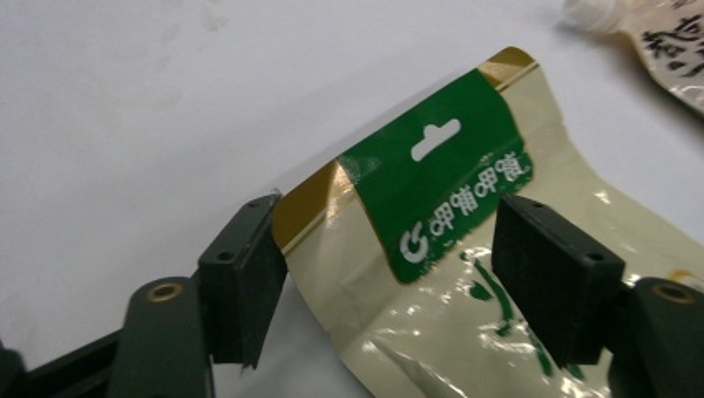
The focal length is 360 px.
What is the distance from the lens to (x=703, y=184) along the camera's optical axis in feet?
0.51

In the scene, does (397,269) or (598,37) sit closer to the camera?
(397,269)

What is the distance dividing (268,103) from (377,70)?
0.185 feet

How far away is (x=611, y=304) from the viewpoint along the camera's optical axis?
0.07m

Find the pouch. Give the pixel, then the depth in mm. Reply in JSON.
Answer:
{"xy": [432, 199], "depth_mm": 117}

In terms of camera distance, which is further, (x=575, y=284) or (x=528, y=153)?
(x=528, y=153)

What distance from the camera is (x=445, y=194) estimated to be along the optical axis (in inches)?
4.72

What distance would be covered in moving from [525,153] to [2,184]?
0.20 m

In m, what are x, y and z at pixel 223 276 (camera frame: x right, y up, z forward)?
(-0.024, -0.014, 0.066)

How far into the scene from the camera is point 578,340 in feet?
0.23

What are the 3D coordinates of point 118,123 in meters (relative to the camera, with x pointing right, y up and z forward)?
(-0.099, 0.032, 0.151)

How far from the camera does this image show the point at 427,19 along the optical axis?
0.655 ft

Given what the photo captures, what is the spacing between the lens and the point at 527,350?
4.61 inches

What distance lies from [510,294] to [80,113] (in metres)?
0.18

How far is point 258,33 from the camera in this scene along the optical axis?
18.4 cm

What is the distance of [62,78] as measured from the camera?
161 mm

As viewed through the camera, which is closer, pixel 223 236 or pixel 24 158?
pixel 223 236

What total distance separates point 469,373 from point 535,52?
168mm
